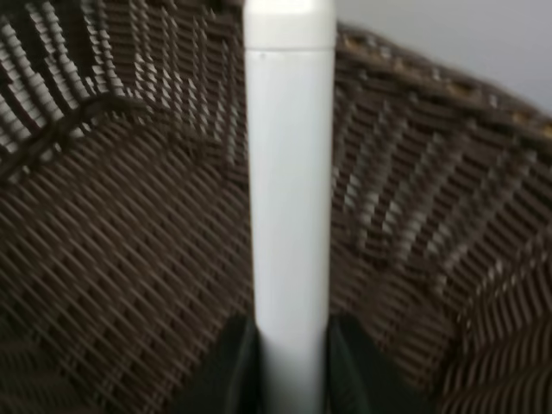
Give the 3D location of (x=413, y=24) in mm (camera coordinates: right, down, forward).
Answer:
(91, -122, 345)

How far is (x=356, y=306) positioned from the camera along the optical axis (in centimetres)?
26.7

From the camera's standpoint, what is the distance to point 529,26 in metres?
0.301

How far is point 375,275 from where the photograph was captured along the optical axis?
0.278 meters

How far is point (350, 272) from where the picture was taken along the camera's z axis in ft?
0.913

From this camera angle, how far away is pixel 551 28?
0.293 meters

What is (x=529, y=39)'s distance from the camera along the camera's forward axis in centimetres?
30.4

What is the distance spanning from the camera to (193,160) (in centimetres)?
32.7

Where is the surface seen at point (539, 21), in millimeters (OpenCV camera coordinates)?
(149, -106, 295)

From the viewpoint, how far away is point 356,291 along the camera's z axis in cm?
27.2

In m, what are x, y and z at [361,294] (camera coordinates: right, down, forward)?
(0.045, 0.044, 0.271)

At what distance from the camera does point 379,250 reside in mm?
286
